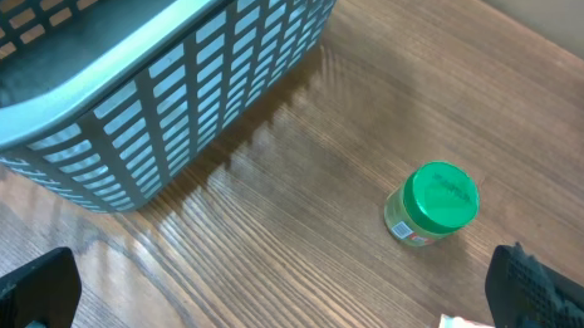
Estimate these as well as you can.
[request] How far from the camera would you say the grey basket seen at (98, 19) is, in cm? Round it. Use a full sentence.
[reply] The grey basket seen at (98, 19) has a depth from the camera of 51 cm.
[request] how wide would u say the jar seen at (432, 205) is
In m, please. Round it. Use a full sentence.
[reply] Measured across, the jar seen at (432, 205) comes to 0.06 m.
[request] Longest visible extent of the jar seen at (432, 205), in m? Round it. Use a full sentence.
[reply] In the real world, the longest dimension of the jar seen at (432, 205) is about 0.09 m.
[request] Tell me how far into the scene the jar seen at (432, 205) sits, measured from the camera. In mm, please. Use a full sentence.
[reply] From the viewpoint of this photo, the jar seen at (432, 205) is 374 mm away.
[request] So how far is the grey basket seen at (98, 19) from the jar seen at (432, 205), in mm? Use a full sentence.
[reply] Measured point to point, the grey basket seen at (98, 19) and the jar seen at (432, 205) are 441 mm apart.
